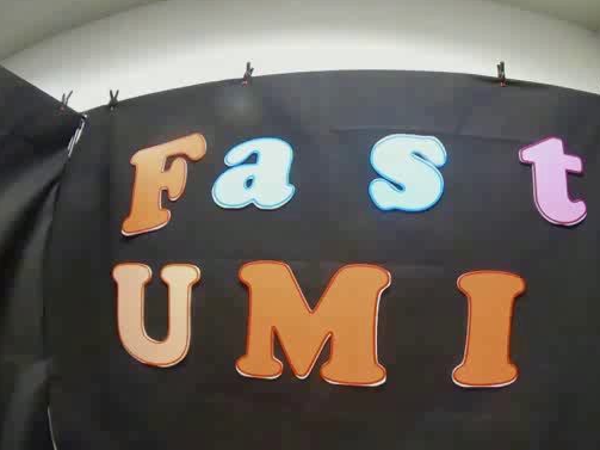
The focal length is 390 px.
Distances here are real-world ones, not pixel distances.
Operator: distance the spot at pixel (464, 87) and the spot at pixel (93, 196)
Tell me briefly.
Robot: Roughly 1.208 m.
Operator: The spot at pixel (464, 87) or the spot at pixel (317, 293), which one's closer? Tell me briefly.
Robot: That's the spot at pixel (317, 293).
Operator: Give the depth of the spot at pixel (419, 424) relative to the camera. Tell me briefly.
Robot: Depth: 0.728 m.
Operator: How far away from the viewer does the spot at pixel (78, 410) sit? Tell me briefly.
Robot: 0.937 m from the camera.
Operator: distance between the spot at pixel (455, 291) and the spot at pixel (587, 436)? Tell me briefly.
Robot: Around 0.541 m.
